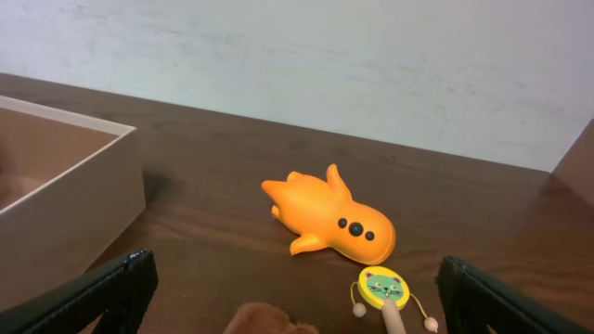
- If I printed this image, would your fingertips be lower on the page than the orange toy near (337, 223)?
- Yes
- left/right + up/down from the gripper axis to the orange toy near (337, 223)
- 0.042 meters to the right, 0.107 meters down
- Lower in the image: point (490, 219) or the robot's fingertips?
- The robot's fingertips
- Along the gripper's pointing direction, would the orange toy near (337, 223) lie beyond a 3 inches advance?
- Yes
